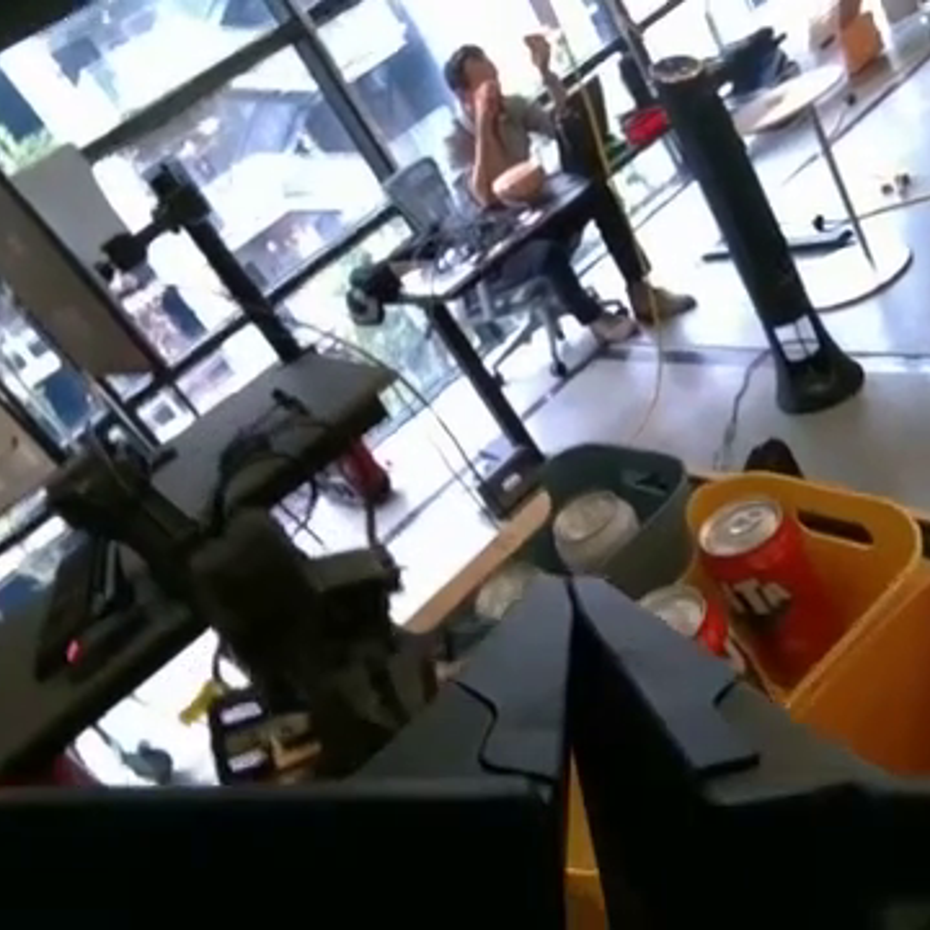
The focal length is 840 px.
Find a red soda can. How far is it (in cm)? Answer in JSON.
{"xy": [701, 610], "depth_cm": 48.8}
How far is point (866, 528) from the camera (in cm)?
50.3
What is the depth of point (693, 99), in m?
2.034
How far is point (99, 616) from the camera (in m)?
1.180
